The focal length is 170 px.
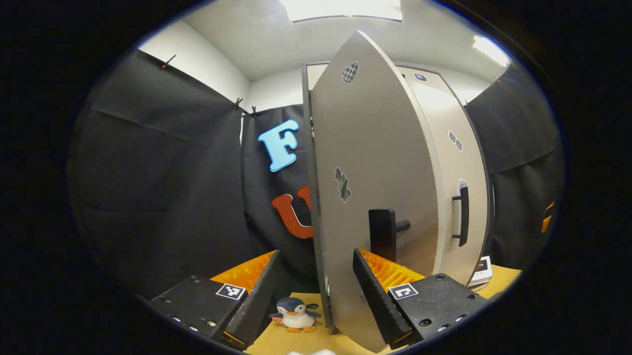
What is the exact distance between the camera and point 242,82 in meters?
1.202

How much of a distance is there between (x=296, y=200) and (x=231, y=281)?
0.836 metres

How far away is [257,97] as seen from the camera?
1232mm

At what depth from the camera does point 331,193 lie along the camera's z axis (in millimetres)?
291

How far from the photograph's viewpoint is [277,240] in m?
0.888

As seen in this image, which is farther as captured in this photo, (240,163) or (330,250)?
(240,163)

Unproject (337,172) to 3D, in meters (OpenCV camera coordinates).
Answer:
(0.035, -0.010, 0.270)

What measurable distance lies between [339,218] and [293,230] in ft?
2.299

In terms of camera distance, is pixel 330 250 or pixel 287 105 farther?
pixel 287 105

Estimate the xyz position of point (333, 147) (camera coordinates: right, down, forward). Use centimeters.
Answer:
(3.0, -6.0, 27.9)

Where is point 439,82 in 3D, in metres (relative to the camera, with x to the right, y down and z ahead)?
(0.417, -0.378, 0.337)

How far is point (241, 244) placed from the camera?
75.5 cm

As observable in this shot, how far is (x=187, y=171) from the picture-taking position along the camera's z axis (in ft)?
1.684

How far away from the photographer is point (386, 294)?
59mm

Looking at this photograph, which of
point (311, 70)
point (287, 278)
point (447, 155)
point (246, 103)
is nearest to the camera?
point (447, 155)

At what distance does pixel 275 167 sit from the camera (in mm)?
939

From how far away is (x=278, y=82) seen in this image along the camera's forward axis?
124.7cm

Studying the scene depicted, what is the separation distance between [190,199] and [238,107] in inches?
26.14

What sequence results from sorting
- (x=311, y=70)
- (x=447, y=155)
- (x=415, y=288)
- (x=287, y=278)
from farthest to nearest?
(x=287, y=278), (x=311, y=70), (x=447, y=155), (x=415, y=288)

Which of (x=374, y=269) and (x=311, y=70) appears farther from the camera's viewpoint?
(x=311, y=70)

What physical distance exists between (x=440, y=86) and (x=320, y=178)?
53.1 cm

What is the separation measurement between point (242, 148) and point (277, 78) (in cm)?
93.3

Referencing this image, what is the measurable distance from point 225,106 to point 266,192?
2.014 ft
